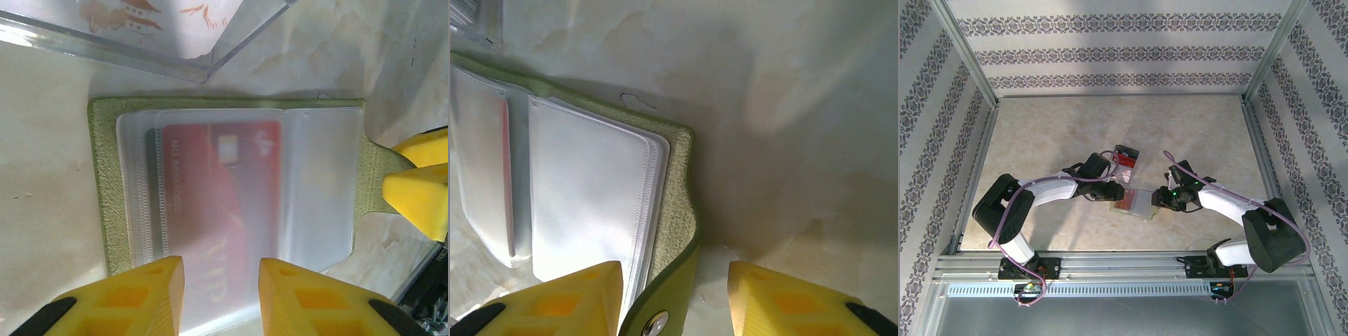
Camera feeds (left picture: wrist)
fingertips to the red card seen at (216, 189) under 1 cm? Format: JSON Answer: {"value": false}
